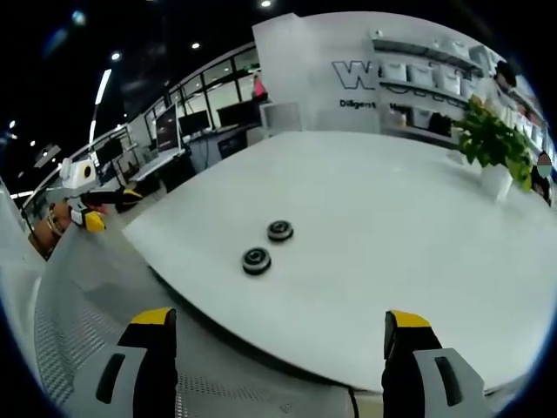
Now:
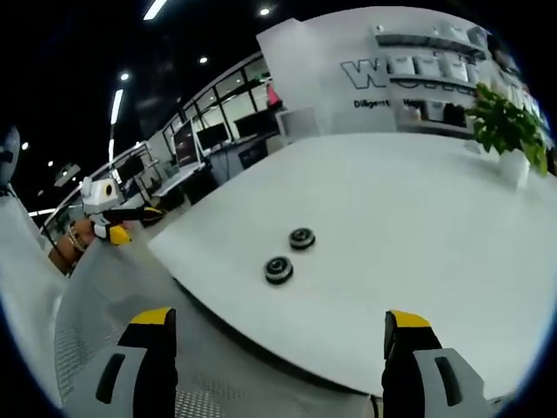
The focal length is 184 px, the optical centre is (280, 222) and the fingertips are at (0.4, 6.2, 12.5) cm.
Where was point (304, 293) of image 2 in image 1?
[282, 286]
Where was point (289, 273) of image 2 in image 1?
[267, 265]
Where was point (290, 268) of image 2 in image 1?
[268, 260]
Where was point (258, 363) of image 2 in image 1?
[238, 355]
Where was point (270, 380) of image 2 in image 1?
[250, 374]
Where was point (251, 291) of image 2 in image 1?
[230, 282]
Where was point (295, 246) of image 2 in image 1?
[273, 237]
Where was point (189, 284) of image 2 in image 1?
[165, 273]
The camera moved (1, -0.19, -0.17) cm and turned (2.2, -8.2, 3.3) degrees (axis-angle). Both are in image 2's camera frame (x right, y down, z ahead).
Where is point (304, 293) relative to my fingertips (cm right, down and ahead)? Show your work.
Match in image 1: (282, 286)
Lens distortion: small
With the camera's turn undone = (282, 286) rotated by (-2.2, 8.2, -3.3) degrees = (313, 294)
Parallax in x = 313 - 304 = 9 px, too small to triangulate
Depth by eye ≈ 23.1 cm
Right of the camera ≈ 3.1 cm
Down from the camera ≈ 9.4 cm
From the fingertips = (right, down, depth) - fingertips = (3.1, 9.4, 23.1) - (0.4, 6.2, 12.5) = (2.7, 3.2, 10.6) cm
If I closed now, would that point be between the fingertips? no
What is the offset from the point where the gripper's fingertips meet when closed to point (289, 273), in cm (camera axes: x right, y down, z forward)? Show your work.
Match in image 1: (267, 265)
Lens distortion: small
With the camera's turn undone = (267, 265) rotated by (-2.2, 8.2, -3.3) degrees = (296, 273)
Parallax in x = 296 - 289 = 7 px, too small to triangulate
Depth by eye ≈ 25.2 cm
Right of the camera ≈ 1.3 cm
Down from the camera ≈ 7.2 cm
From the fingertips = (right, down, depth) - fingertips = (1.3, 7.2, 25.2) - (0.4, 6.2, 12.5) = (0.9, 1.0, 12.7) cm
If I closed now, would that point be between the fingertips? no
